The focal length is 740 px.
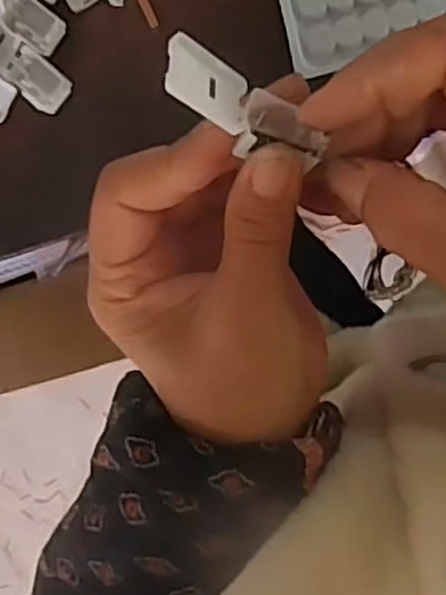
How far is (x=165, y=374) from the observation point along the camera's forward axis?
247 mm

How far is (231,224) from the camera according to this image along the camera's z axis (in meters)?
0.224

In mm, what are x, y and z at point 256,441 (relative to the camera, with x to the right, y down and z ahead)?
(11, 48, 250)

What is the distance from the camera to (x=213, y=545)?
25.6 centimetres

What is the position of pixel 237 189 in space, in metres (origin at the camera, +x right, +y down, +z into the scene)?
(0.004, -0.032, 0.219)

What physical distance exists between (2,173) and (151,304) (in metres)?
0.145

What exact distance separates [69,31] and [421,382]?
21.5 centimetres

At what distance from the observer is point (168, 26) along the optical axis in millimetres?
328

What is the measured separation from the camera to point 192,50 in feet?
0.665

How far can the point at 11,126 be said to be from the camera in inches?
13.39

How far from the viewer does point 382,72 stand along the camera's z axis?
187mm

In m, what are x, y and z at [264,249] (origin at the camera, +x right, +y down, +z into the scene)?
(0.013, -0.015, 0.224)

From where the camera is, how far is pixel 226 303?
9.07 inches

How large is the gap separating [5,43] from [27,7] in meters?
0.019

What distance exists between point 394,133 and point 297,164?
0.114 feet

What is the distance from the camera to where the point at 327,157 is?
8.61 inches

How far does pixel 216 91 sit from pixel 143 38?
13.8 centimetres
